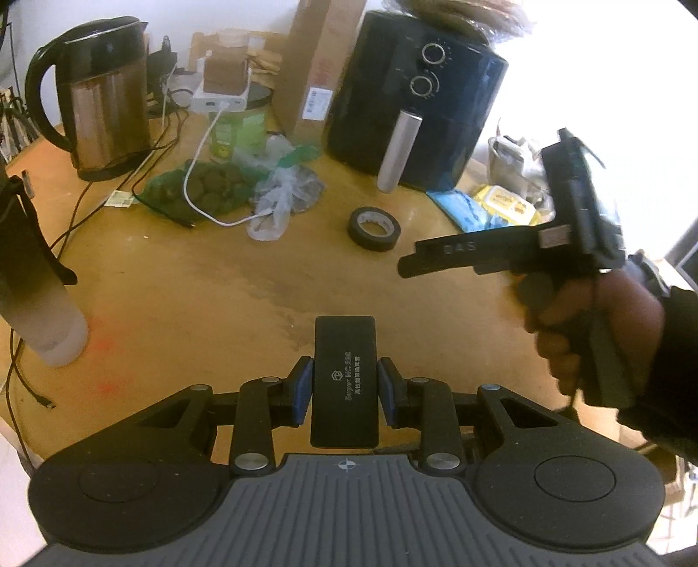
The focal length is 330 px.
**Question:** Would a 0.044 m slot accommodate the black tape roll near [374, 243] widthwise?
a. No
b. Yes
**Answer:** a

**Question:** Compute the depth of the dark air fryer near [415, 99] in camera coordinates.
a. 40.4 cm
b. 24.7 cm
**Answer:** a

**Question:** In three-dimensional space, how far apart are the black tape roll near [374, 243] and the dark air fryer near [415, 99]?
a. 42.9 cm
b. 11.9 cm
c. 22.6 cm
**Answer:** c

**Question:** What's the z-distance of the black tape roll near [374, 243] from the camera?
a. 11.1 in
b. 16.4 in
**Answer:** b

